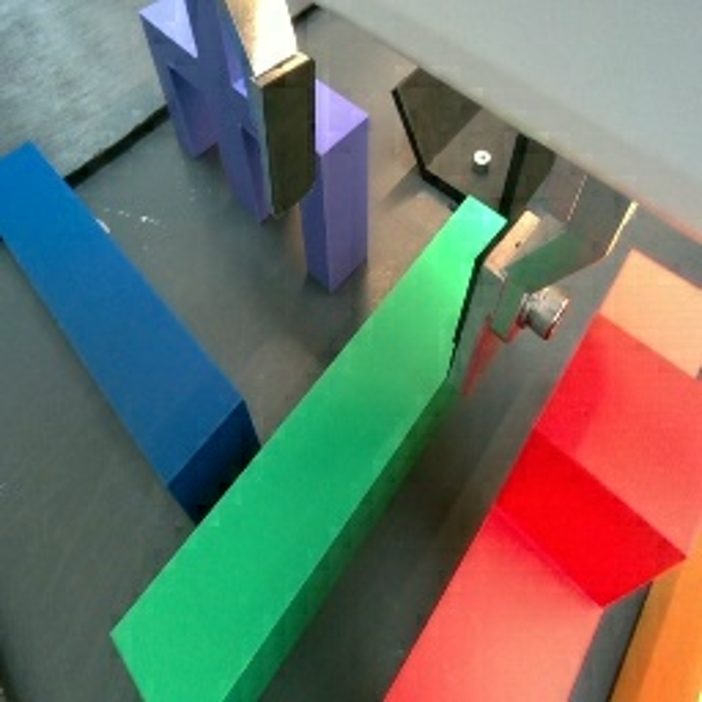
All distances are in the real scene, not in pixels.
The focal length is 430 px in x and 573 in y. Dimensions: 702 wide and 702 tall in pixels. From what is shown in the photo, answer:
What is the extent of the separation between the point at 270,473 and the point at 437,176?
0.178m

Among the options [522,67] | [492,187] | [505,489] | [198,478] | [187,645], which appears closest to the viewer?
[522,67]

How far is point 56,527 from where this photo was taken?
185 mm

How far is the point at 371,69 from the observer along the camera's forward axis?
33.0 cm

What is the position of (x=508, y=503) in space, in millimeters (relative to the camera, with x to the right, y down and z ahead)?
(42, 28, 108)

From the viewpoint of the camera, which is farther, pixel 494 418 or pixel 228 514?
pixel 494 418

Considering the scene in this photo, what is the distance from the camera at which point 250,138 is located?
0.225m

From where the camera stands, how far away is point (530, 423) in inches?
7.71

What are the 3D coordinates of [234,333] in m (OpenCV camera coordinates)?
(-0.057, -0.008, 0.226)

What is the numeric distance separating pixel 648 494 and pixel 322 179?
0.148 meters

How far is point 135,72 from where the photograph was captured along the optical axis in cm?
29.8

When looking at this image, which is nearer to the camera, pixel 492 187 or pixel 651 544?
pixel 651 544

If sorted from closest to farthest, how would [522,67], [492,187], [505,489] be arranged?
[522,67]
[505,489]
[492,187]

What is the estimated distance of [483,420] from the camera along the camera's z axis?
19.8 centimetres

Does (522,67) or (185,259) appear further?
(185,259)

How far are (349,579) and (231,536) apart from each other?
5.3 centimetres

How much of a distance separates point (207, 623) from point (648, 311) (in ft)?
0.523

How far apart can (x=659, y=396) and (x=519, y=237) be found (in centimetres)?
4.3

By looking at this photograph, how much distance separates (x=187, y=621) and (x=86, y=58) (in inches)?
11.28

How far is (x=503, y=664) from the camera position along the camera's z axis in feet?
0.319

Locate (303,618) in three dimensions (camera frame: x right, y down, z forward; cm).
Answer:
(-1.4, 7.2, 15.4)

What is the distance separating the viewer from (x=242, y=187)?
0.254m

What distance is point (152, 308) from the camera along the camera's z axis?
0.615 ft
